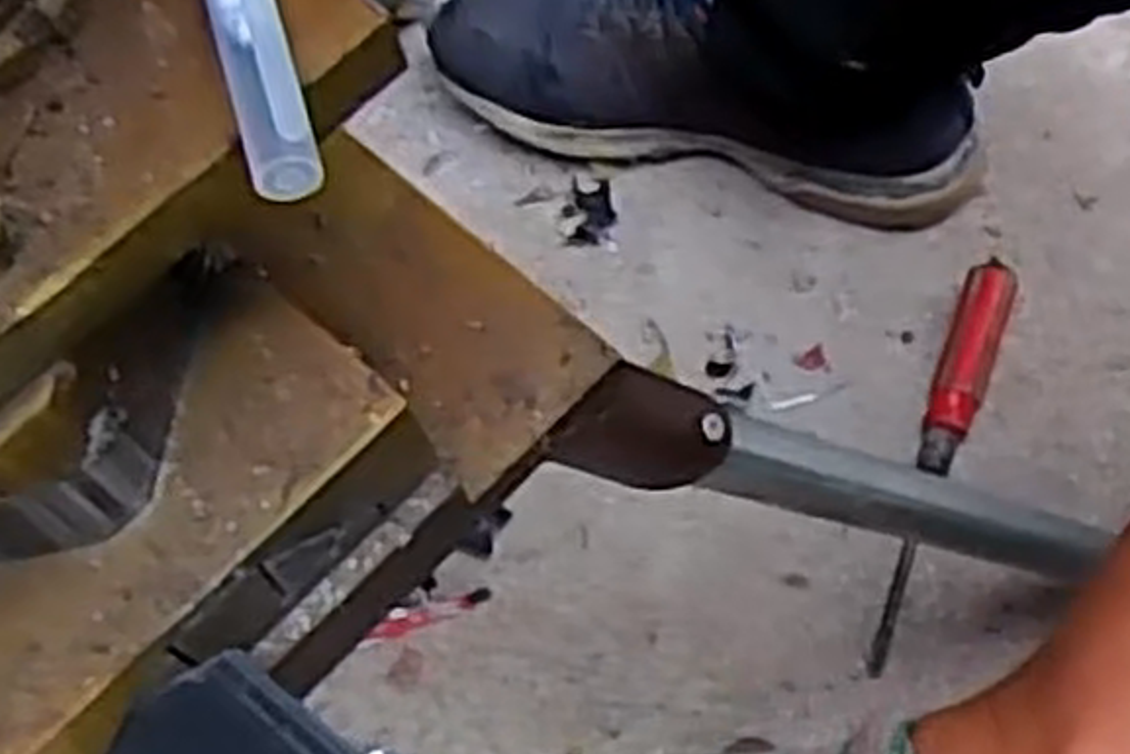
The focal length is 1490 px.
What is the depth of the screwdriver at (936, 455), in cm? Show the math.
Opposite edges: (1003, 262), (866, 673)
True size parallel to the image plane ≈ 20.0 cm
Size in the image = sqrt((1003 - 866)^2 + (673 - 262)^2) = 433 px
Depth = focal length * true size / size in the image = 1490 * 20.0 / 433 = 68.8 cm
